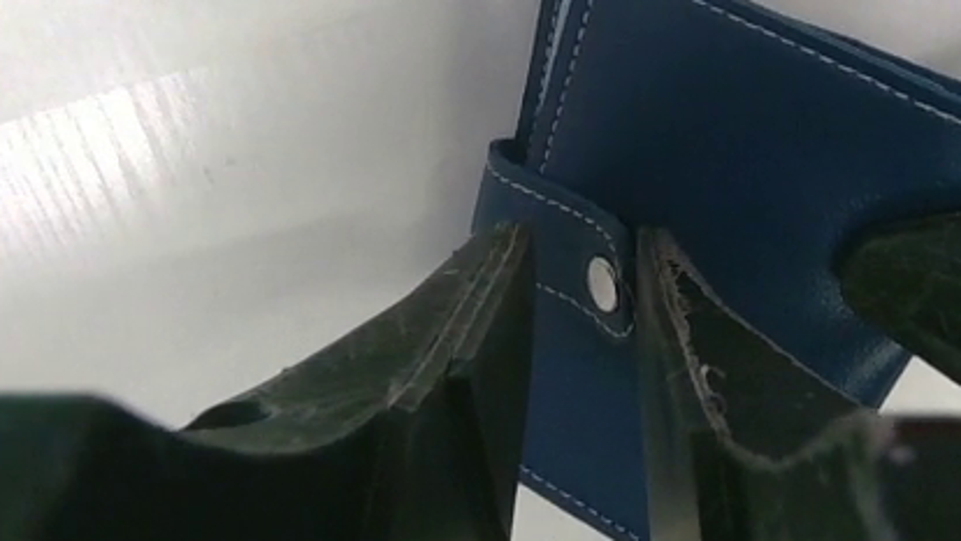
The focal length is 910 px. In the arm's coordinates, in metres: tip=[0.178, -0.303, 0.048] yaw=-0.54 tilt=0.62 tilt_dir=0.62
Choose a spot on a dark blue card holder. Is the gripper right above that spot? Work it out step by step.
Dark blue card holder: pixel (692, 112)
Spot straight below the gripper: (562, 230)
Offset right in the image ~ 0.020 m
Offset up in the image ~ 0.021 m
Image right, in the arm's axes = (cos(yaw), sin(yaw)) = (cos(-0.54), sin(-0.54)) = (0.858, -0.514)
Image up, in the arm's axes = (-sin(yaw), cos(yaw)) = (0.514, 0.858)
Move = offset right * image right + offset up * image up = 0.020 * (0.858, -0.514) + 0.021 * (0.514, 0.858) = (0.028, 0.008) m
Goal = tip + move = (0.178, -0.303) + (0.028, 0.008) = (0.206, -0.295) m
Length of the move = sqrt(0.028**2 + 0.008**2) = 0.029 m
Lined up (within 0.02 m)? 0.029 >= 0.02, so no
